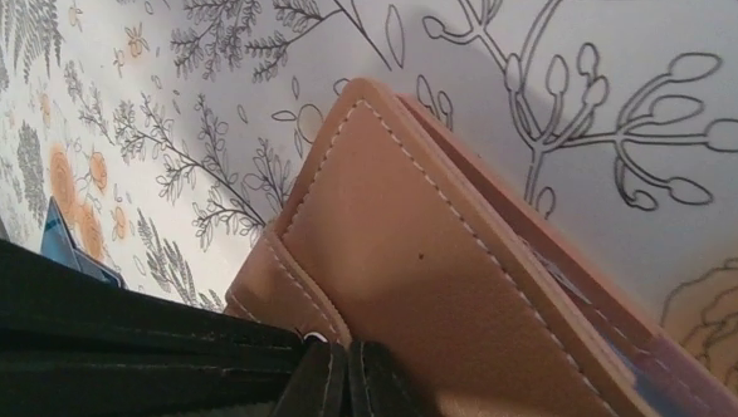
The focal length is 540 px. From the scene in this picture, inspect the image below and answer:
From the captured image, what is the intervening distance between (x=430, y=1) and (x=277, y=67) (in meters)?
0.046

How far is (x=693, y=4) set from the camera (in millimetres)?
66

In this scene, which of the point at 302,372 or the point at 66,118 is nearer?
the point at 302,372

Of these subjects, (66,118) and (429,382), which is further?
(66,118)

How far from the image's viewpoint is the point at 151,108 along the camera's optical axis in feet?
0.582

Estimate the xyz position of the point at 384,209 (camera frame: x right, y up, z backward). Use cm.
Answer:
(0.2, 0.0, -9.0)

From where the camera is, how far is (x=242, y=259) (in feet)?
0.501

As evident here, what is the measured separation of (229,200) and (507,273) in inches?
3.78

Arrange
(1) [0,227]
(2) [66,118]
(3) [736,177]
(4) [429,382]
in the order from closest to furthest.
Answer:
(3) [736,177] → (4) [429,382] → (2) [66,118] → (1) [0,227]

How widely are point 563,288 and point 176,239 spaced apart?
13.8cm

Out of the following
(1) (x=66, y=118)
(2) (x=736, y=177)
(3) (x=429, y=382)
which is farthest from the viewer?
(1) (x=66, y=118)

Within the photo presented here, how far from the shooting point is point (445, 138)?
0.091 meters

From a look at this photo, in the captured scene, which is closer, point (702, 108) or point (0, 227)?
point (702, 108)

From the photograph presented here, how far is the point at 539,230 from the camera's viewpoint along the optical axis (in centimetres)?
8.2

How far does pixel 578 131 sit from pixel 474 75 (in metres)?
0.020

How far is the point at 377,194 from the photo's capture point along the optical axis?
9.1cm

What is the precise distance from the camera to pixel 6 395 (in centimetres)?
7.0

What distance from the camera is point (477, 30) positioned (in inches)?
3.44

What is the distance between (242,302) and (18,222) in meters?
0.315

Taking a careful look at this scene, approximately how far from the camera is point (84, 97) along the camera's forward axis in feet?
0.727

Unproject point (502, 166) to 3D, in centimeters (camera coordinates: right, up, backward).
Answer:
(2.2, 0.7, -8.9)

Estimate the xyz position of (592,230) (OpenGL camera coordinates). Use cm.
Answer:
(3.3, -0.3, -8.1)
